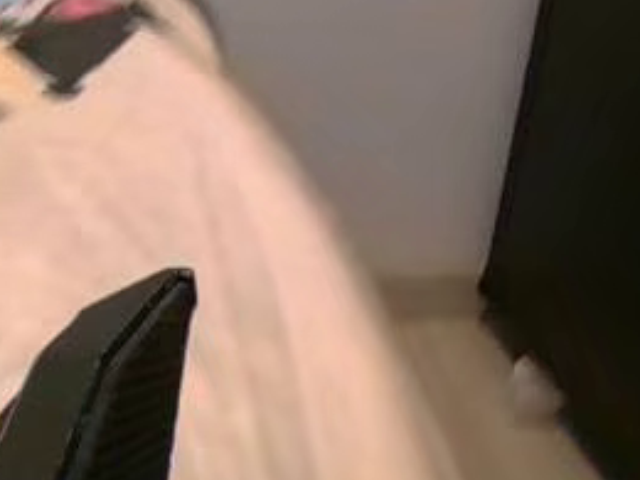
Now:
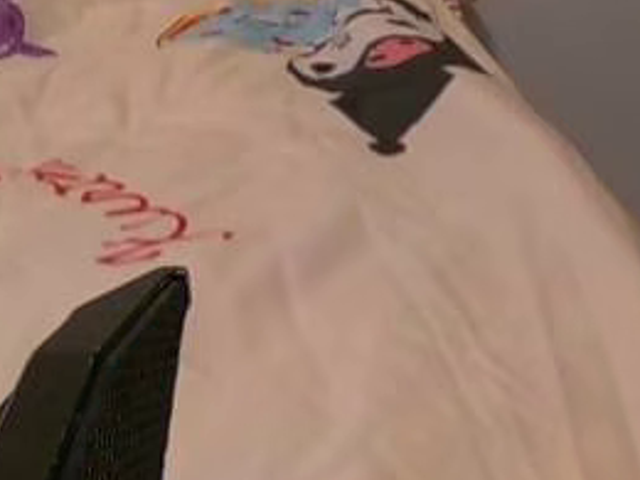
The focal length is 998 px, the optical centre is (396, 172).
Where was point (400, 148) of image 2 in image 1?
[77, 97]
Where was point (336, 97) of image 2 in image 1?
[17, 51]
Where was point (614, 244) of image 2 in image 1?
[279, 182]
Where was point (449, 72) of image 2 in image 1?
[138, 29]
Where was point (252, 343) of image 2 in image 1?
out of view
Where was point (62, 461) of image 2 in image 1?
on the gripper
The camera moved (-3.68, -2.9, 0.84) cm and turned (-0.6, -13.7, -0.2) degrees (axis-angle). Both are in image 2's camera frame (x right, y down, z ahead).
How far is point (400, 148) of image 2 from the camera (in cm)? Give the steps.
Same point in image 1: (77, 97)
Lens distortion: small
Corrected for the turn = (77, 97) rotated by (0.6, 13.7, 0.2) degrees = (326, 89)
Shift in x = 326 - 400 = -74 px
Pixels from centre = 326 - 396 = -70 px
Depth = (focal length * move right - pixels from centre * move ahead) / shift = (998 * (-3.68) - (-70) * 0.84) / (-74) = (-3672.64 - (-58.8)) / (-74) = -3613.84 / (-74) = 48.8 cm
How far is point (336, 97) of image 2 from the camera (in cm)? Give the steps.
Same point in image 1: (17, 51)
Lens distortion: small
Corrected for the turn = (17, 51) rotated by (0.6, 13.7, 0.2) degrees = (272, 47)
Shift in x = 272 - 336 = -64 px
Pixels from centre = 272 - 396 = -124 px
Depth = (focal length * move right - pixels from centre * move ahead) / shift = (998 * (-3.68) - (-124) * 0.84) / (-64) = (-3672.64 - (-104.16)) / (-64) = -3568.48 / (-64) = 55.8 cm
